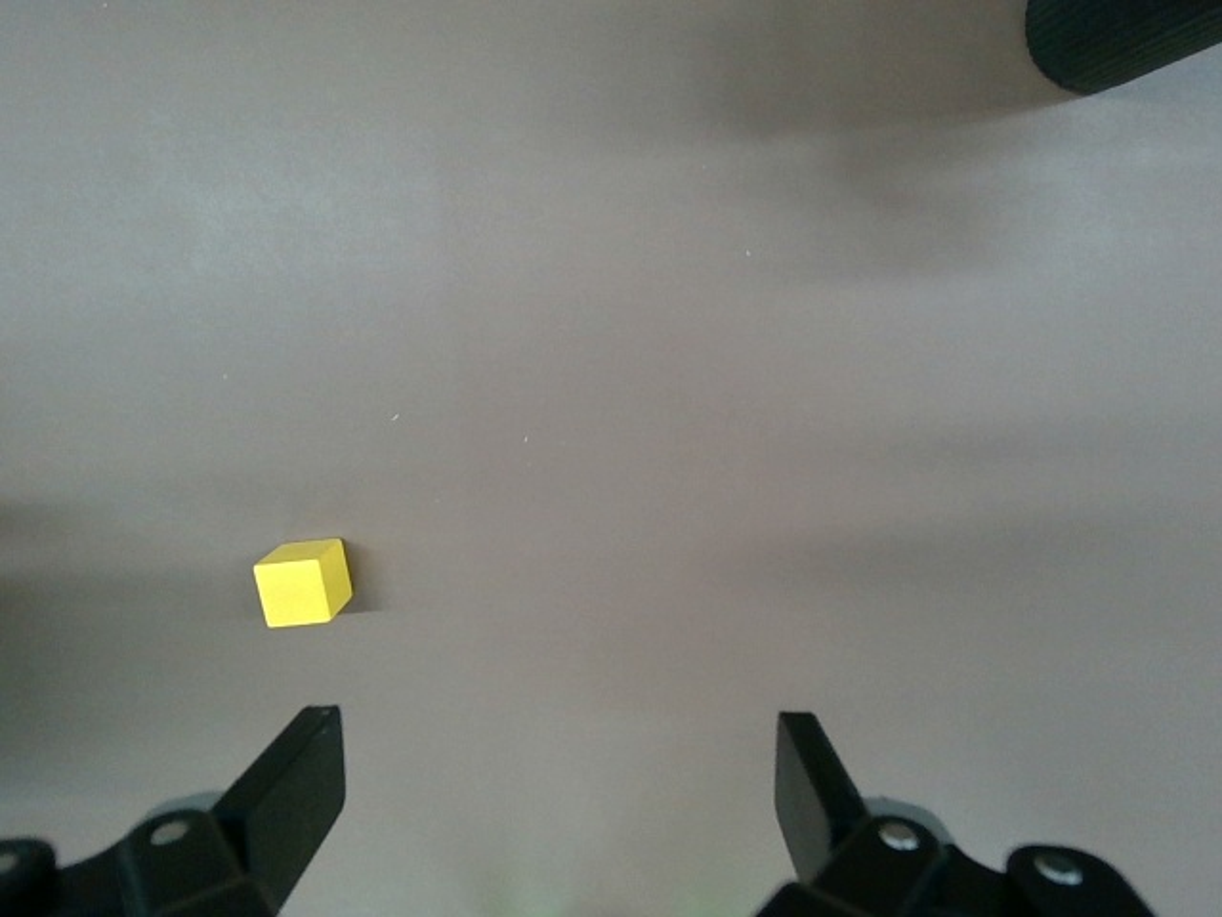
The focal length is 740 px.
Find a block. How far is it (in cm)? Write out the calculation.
Position in the image: (302, 583)
Edges: (258, 590), (350, 577)
Span in pixels = √((350 - 258)² + (590 - 577)²) = 93 px
Real span ≈ 6.6 cm
Depth = focal length × real span / span in pixels = 740 × 6.6 / 93 = 52.5 cm
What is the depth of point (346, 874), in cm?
65.1
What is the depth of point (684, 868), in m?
0.64
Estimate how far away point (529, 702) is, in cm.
60.8
